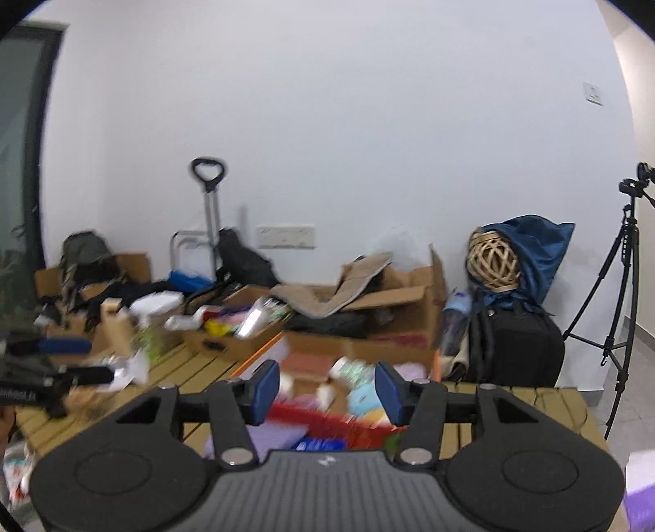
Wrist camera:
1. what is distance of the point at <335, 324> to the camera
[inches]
around 27 inches
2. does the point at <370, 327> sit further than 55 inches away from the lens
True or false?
false
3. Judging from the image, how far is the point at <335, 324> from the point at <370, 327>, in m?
around 0.15 meters
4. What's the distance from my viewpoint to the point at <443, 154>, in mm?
around 935 millimeters
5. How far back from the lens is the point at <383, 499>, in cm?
around 4 centimeters
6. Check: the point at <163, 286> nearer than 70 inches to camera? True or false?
true
